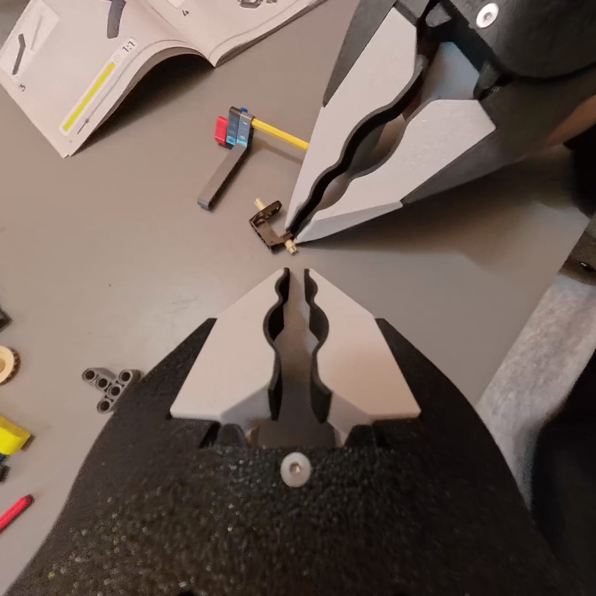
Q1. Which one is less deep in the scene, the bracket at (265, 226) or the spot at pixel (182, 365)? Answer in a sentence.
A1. The bracket at (265, 226) and the spot at pixel (182, 365) differ in depth, and the closer of them is the spot at pixel (182, 365).

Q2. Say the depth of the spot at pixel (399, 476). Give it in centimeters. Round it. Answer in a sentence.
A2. Along the camera's viewing axis, the spot at pixel (399, 476) is 5 centimetres out.

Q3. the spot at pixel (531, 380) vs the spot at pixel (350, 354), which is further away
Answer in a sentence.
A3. Given the spot at pixel (531, 380) and the spot at pixel (350, 354), the farther one from the lens is the spot at pixel (531, 380).

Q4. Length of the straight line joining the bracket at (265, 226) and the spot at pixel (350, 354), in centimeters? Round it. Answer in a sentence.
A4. The actual distance between the bracket at (265, 226) and the spot at pixel (350, 354) is close to 11 centimetres.

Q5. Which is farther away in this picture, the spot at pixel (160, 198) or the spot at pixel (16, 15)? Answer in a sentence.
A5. Of the spot at pixel (160, 198) and the spot at pixel (16, 15), the one sitting further away is the spot at pixel (16, 15).

